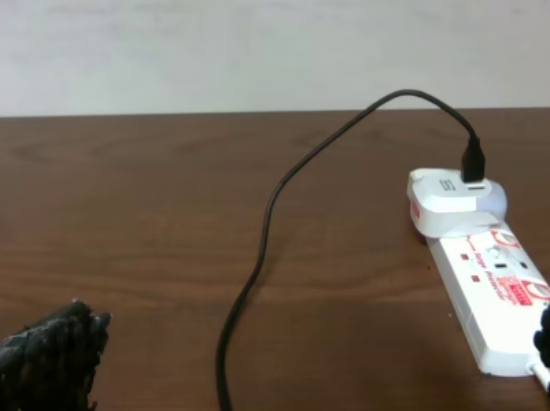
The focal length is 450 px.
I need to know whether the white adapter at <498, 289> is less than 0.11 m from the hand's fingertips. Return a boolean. false
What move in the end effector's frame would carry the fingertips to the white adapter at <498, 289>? right by 0.127 m / down by 0.120 m / forward by 0.168 m
